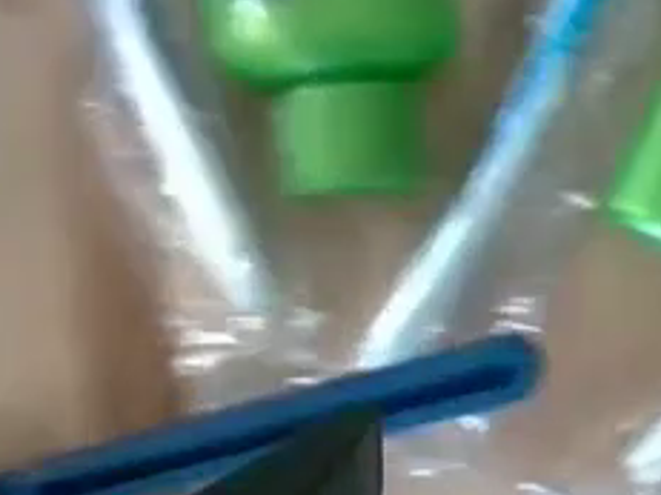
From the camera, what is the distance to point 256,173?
6.62 inches

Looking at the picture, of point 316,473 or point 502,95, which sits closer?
point 316,473

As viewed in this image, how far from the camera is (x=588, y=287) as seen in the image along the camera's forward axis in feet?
0.527

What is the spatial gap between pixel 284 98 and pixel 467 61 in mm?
36

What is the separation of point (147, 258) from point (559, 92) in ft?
0.253

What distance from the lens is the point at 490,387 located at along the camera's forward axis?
142mm

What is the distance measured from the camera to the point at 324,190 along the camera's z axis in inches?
5.85

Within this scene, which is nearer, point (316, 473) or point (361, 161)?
point (316, 473)

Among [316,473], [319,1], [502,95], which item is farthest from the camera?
[502,95]

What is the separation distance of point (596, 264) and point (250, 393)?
0.065 metres

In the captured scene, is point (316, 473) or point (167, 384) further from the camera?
point (167, 384)

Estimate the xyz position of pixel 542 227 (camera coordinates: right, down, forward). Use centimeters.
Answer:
(3.8, -0.4, 16.2)

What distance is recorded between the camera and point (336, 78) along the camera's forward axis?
0.144 meters

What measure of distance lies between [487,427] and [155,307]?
0.062 m

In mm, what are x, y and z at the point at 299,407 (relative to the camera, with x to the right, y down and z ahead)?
(-5, 26, 153)

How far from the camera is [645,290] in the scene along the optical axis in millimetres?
159

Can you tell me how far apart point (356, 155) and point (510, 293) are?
3.8 centimetres

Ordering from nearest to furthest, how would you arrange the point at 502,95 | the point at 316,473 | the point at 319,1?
1. the point at 316,473
2. the point at 319,1
3. the point at 502,95

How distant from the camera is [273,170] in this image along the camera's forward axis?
0.167 m

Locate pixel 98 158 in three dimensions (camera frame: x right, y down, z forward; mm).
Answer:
(-38, -15, 172)

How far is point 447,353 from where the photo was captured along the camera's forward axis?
14.8 cm

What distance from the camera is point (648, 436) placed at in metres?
0.159
